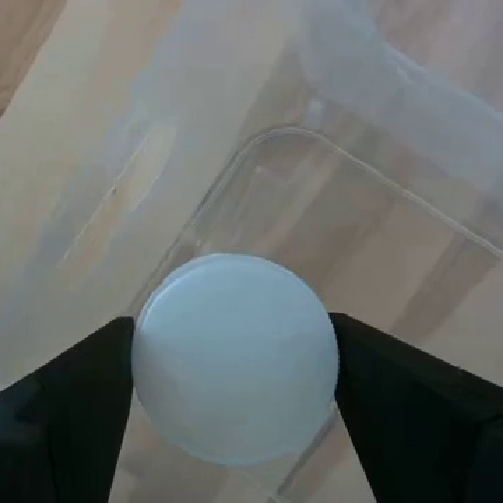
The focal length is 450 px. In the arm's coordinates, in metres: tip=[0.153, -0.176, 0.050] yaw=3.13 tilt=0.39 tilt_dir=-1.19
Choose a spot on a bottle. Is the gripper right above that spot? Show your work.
Bottle: pixel (236, 355)
Where the gripper would land: (227, 335)
Error right in the picture ≈ 0.003 m
Error up in the picture ≈ -0.002 m
Picture right, in the arm's axes = (cos(yaw), sin(yaw)) = (cos(3.13), sin(3.13)) = (-1.000, 0.012)
Picture up, in the arm's axes = (-sin(yaw), cos(yaw)) = (-0.012, -1.000)
Move = error right * picture right + error up * picture up = 0.003 * (-1.000, 0.012) + (-0.002) * (-0.012, -1.000) = (-0.003, 0.002) m
Target = tip + move = (0.153, -0.176) + (-0.003, 0.002) = (0.150, -0.174) m
Length of the move = sqrt((-0.003)^2 + 0.002^2) = 0.004 m
Lined up (within 0.02 m)? 0.004 < 0.02, so yes
